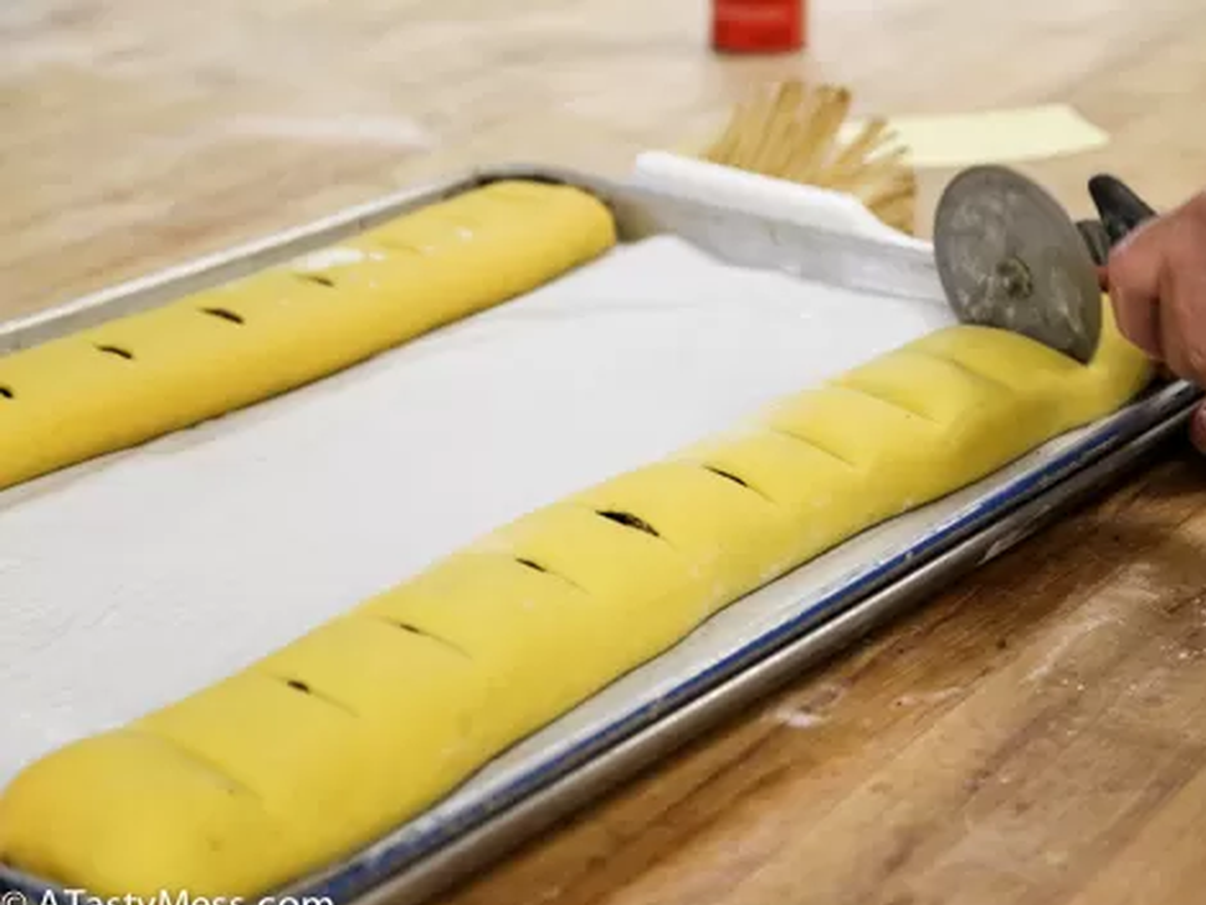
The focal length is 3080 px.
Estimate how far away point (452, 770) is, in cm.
94.7
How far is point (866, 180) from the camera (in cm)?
138.5
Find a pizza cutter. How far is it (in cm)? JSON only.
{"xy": [1030, 255], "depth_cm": 116.4}
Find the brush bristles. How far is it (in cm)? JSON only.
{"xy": [817, 147], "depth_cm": 138.0}
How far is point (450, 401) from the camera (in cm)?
120.8
